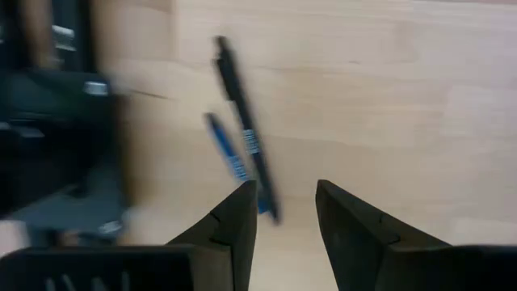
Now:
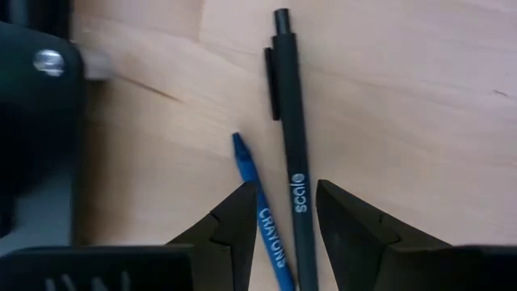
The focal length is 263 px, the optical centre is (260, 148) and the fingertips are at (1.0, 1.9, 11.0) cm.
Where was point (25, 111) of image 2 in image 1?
[84, 120]
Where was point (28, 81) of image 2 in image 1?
[84, 102]
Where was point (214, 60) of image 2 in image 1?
[188, 71]
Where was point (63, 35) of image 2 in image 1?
[95, 71]
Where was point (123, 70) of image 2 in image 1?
[135, 87]
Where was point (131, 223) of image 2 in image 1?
[157, 184]
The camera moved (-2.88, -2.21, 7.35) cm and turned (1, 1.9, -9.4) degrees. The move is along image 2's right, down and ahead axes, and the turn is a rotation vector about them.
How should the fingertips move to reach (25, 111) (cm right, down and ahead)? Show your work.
Same point in image 1: (84, 120)
Lens distortion: small
With the camera's turn undone = (84, 120) rotated by (-1, -1.9, 9.4) degrees = (78, 94)
Disparity in x = 78 - 25 = 53 px
Pixels from centre = 78 - 260 = -182 px
Depth = (focal length * move right - pixels from centre * move ahead) / disparity = (263 * (-2.88) - (-182) * 7.35) / 53 = (-757.44 - (-1337.7)) / 53 = 580.26 / 53 = 10.9 cm
Right of the camera: about -9.9 cm
Down from the camera: about -1.5 cm
Offset = (right, down, depth) - fingertips = (-9.9, -1.5, 10.9) - (1.0, 1.9, 11.0) = (-10.9, -3.4, -0.1) cm
Between the fingers? no
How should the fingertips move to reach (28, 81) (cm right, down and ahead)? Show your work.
Same point in image 1: (84, 102)
Lens distortion: small
With the camera's turn undone = (84, 102) rotated by (-1, -1.9, 9.4) degrees = (82, 76)
Disparity in x = 82 - 28 = 54 px
Pixels from centre = 82 - 260 = -178 px
Depth = (focal length * move right - pixels from centre * move ahead) / disparity = (263 * (-2.88) - (-178) * 7.35) / 54 = (-757.44 - (-1308.3)) / 54 = 550.86 / 54 = 10.2 cm
Right of the camera: about -9.2 cm
Down from the camera: about -2.6 cm
Offset = (right, down, depth) - fingertips = (-9.2, -2.6, 10.2) - (1.0, 1.9, 11.0) = (-10.2, -4.5, -0.8) cm
Between the fingers? no
